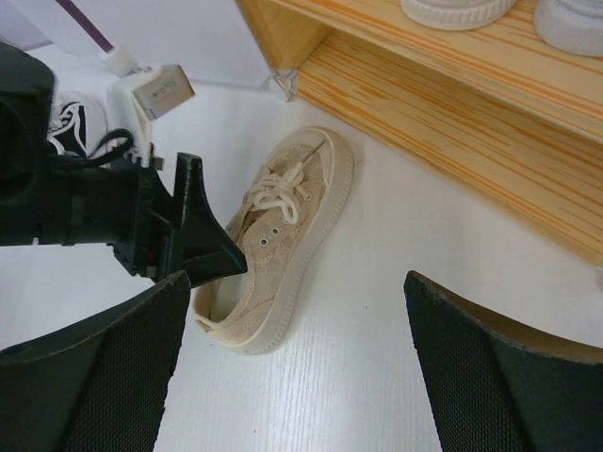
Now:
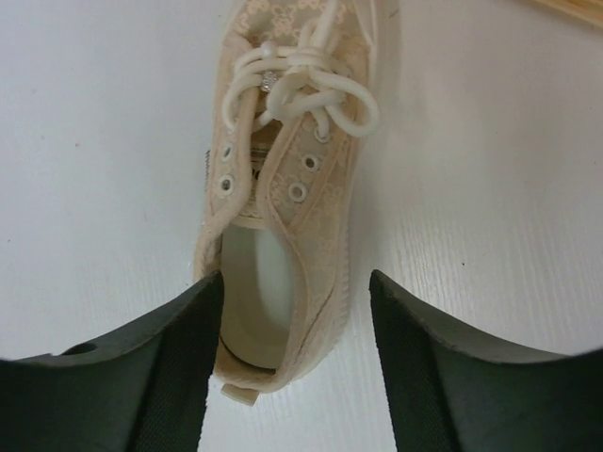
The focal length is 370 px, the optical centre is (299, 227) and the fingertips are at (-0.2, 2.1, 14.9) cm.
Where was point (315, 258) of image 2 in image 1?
[261, 276]
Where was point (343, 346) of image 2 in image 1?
[274, 357]
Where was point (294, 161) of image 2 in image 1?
[267, 227]
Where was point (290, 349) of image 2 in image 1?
[232, 314]
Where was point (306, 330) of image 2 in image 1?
[245, 310]
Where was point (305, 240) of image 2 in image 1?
[259, 265]
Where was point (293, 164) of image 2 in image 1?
[266, 229]
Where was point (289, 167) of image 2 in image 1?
[264, 229]
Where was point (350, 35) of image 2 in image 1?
[316, 178]
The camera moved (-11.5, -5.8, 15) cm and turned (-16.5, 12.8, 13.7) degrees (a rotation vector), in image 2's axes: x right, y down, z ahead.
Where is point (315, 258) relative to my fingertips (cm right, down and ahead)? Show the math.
Same point in image 1: (261, 276)
Lens distortion: small
Corrected for the turn = (261, 276) rotated by (16.5, -12.8, -13.7) degrees = (175, 187)
Shift in x = 175 − 315 = -140 px
Pixels from centre = 175 − 299 = -124 px
Depth = (focal length × move right − pixels from centre × move ahead) / shift = (370 × (-11.5) − (-124) × 15) / (-140) = (-4255 − (-1860)) / (-140) = -2395 / (-140) = 17.1 cm
Right of the camera = (x − centre x) × depth / focal length = (315 − 299) × 17.1 / 370 = 0.7 cm
Down from the camera = (y − centre y) × depth / focal length = (258 − 227) × 17.1 / 370 = 1.4 cm
From the fingertips = (right, down, depth) − fingertips = (0.7, 1.4, 17.1) − (-0.2, 2.1, 14.9) = (0.9, -0.7, 2.2) cm
Is that point where the fingertips would close? no
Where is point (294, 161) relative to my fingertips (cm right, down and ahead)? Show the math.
Same point in image 1: (267, 227)
Lens distortion: small
Corrected for the turn = (267, 227) rotated by (16.5, -12.8, -13.7) degrees = (165, 134)
Shift in x = 165 − 294 = -129 px
Pixels from centre = 165 − 299 = -134 px
Depth = (focal length × move right − pixels from centre × move ahead) / shift = (370 × (-11.5) − (-134) × 15) / (-129) = (-4255 − (-2010)) / (-129) = -2245 / (-129) = 17.4 cm
Right of the camera = (x − centre x) × depth / focal length = (294 − 299) × 17.4 / 370 = -0.2 cm
Down from the camera = (y − centre y) × depth / focal length = (161 − 227) × 17.4 / 370 = -3.1 cm
From the fingertips = (right, down, depth) − fingertips = (-0.2, -3.1, 17.4) − (-0.2, 2.1, 14.9) = (0.0, -5.2, 2.5) cm
Is that point where the fingertips would close? no
